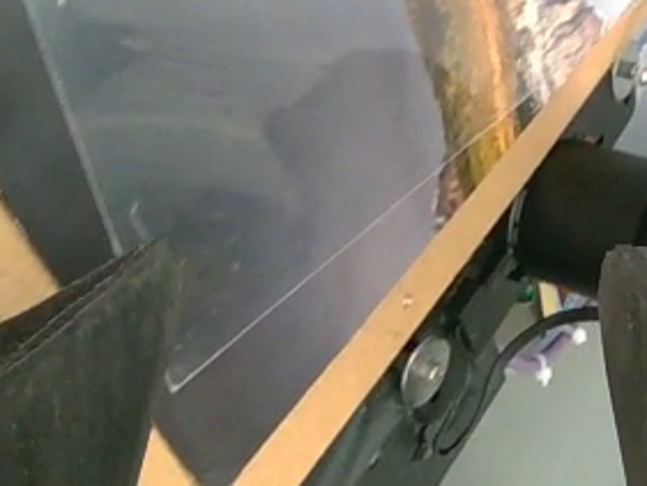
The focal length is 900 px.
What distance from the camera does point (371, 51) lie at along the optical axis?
0.260m

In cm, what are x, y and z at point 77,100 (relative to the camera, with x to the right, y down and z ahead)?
(-5.1, -3.0, 19.4)

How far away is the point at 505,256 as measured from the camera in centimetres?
36.8

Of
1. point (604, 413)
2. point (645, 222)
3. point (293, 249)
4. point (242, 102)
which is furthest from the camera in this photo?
point (604, 413)

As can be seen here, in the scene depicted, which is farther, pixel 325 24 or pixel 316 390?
pixel 316 390

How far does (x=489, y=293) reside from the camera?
1.209ft

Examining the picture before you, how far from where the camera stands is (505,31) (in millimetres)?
310

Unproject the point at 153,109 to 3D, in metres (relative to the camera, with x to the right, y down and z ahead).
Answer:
(-0.038, -0.031, 0.209)

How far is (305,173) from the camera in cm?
25.3

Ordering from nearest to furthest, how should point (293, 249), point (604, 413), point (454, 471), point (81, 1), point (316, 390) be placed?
point (81, 1) < point (293, 249) < point (316, 390) < point (454, 471) < point (604, 413)

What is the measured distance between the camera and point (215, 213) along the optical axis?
0.763ft

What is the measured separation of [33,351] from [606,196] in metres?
0.276

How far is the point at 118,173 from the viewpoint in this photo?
0.207m

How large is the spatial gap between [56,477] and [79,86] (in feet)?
0.356

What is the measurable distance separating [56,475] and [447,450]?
1.008 ft

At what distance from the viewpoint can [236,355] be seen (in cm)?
25.2

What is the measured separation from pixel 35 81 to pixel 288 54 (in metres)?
0.071

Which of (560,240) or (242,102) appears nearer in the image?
(242,102)

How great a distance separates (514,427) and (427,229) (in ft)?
0.607

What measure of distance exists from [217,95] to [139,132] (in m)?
0.024

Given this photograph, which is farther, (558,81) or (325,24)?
(558,81)

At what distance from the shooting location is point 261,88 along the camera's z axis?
232 millimetres

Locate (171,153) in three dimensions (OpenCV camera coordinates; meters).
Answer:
(-0.035, -0.021, 0.216)
